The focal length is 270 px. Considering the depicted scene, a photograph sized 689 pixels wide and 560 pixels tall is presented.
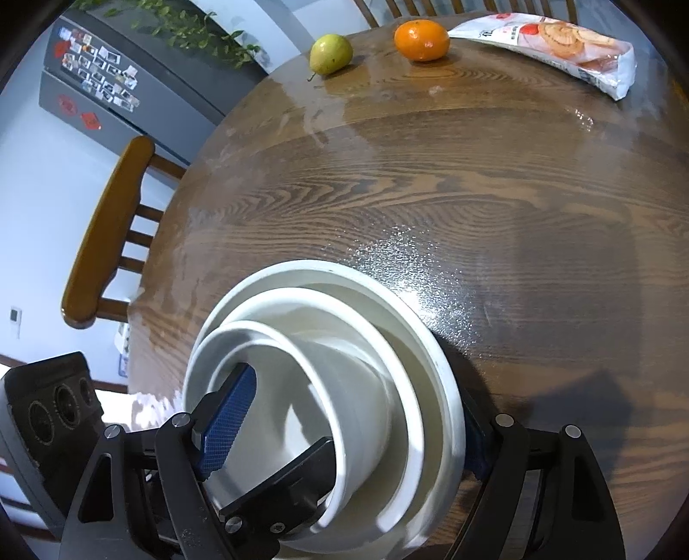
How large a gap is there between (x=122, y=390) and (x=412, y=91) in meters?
2.044

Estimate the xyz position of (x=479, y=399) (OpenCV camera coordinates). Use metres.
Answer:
(0.067, 0.051, 0.110)

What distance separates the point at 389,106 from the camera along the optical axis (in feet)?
0.647

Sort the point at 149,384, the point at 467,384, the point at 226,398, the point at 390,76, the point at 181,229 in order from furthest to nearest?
the point at 181,229, the point at 149,384, the point at 390,76, the point at 467,384, the point at 226,398

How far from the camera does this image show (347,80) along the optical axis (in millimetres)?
247

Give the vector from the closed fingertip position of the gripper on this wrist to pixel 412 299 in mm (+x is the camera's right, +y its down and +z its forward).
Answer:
(37, -34, 13)

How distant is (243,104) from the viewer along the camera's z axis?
1.259ft

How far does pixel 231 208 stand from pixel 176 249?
4.64 inches

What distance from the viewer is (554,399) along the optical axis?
0.091m

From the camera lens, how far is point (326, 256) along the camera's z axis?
17.7 centimetres

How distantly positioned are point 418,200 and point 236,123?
381mm

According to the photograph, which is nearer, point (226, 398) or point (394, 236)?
point (226, 398)

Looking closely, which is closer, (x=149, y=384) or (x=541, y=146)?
(x=541, y=146)

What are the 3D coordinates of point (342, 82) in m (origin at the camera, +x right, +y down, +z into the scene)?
(0.000, -0.262, 0.251)

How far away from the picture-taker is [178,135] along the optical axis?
0.916 m

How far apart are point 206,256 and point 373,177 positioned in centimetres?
18.8

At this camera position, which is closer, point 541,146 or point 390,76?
point 541,146

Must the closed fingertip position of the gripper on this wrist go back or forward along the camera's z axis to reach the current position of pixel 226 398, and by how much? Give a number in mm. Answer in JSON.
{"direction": "back", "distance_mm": 44}

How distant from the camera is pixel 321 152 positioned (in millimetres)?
216

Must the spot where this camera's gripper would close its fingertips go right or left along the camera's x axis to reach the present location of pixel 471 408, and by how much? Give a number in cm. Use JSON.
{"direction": "right", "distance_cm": 4.5}

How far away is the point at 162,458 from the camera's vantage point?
5.2 centimetres

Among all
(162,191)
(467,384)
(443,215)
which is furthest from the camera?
(162,191)

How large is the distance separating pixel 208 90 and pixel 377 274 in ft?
3.949

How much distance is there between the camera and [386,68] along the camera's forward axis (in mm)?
223

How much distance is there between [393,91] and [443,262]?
0.638 feet

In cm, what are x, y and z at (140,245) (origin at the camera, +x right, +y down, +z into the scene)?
(-43.1, -10.6, 44.2)

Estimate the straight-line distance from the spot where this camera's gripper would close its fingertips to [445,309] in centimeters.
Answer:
6.0
